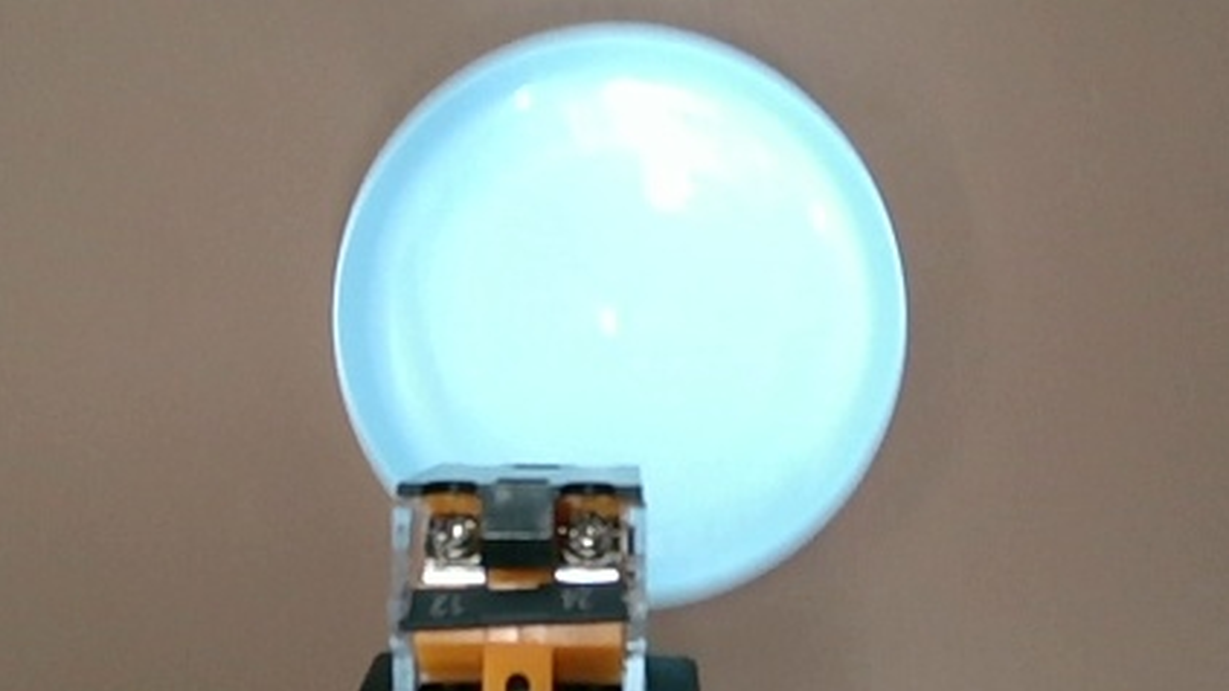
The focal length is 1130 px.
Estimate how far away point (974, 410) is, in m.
0.381
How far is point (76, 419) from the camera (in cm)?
39.2
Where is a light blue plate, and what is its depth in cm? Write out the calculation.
Location: (623, 248)
Edge pixels: (368, 179), (890, 414)
Size in the image = sqrt((890 - 368)^2 + (414 - 179)^2) = 572 px
True size: about 18.6 cm
Distance from the camera = focal length * true size / size in the image = 1130 * 18.6 / 572 = 36.7 cm
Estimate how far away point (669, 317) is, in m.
0.379
